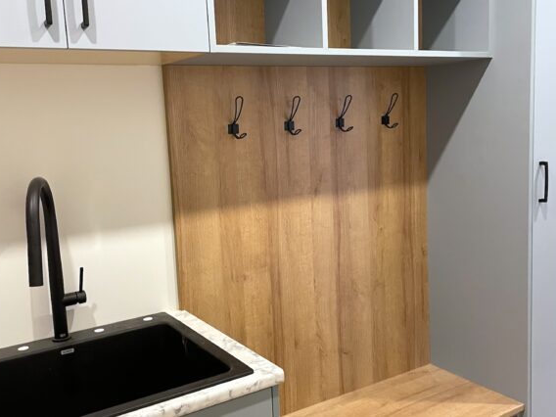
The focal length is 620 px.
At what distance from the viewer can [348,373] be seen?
2.27 meters

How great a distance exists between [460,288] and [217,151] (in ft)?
3.57

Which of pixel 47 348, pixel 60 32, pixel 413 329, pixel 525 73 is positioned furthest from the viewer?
pixel 413 329

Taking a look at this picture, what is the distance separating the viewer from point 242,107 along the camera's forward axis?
1906 millimetres

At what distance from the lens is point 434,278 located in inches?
95.5

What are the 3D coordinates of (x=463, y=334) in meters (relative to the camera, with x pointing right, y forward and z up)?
(0.71, 2.34, -0.48)

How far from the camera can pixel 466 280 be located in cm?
230

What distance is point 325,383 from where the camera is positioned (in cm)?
221

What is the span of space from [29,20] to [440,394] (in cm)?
181

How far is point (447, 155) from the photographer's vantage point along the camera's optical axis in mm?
2294

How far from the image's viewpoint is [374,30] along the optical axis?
2023mm

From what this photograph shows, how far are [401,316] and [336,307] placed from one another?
1.12ft

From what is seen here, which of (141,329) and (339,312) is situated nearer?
(141,329)

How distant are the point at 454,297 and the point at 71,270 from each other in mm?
1412

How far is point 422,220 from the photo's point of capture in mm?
2405

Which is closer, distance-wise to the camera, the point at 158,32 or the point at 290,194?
the point at 158,32

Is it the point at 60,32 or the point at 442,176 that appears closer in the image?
the point at 60,32

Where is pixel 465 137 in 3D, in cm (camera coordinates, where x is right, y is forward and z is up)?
(68, 222, 26)

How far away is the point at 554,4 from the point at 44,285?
69.4 inches

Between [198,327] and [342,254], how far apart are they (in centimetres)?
67

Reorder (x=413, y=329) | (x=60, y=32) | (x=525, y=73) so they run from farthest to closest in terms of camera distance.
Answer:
(x=413, y=329)
(x=525, y=73)
(x=60, y=32)

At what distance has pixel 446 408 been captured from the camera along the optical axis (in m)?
2.11

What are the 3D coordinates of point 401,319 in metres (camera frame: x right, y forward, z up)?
(0.48, 2.40, -0.43)
